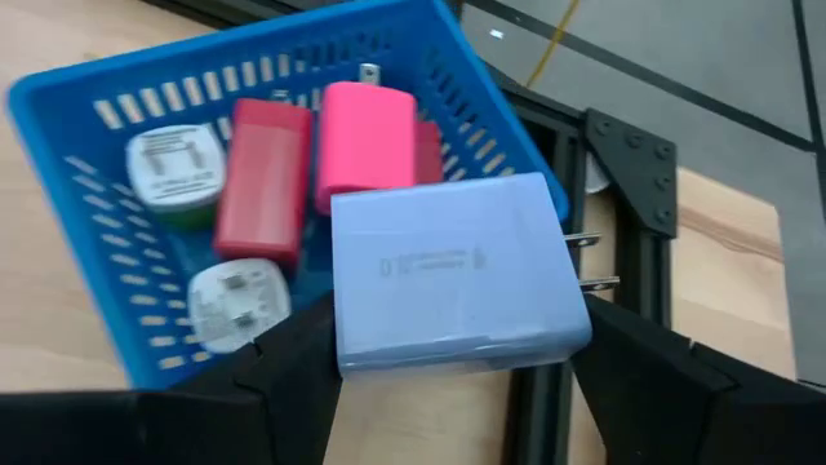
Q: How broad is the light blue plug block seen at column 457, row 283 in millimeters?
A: It's about 50 mm across.
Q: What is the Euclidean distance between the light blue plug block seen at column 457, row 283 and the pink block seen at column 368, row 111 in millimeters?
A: Roughly 83 mm.
